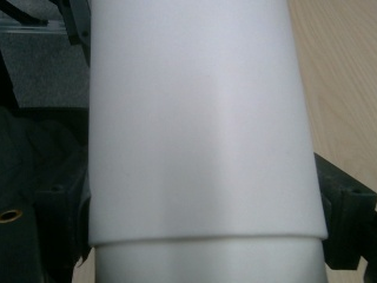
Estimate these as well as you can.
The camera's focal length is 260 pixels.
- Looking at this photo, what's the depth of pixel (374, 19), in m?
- Approximately 0.392 metres.
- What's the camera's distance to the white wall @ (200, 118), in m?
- Looks like 0.063 metres.
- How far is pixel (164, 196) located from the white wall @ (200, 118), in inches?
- About 0.8 inches apart.
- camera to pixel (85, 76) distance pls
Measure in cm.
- Somewhere near 107.0 centimetres.
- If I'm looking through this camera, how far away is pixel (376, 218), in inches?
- Maybe 2.8 inches.
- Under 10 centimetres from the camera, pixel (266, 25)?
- yes
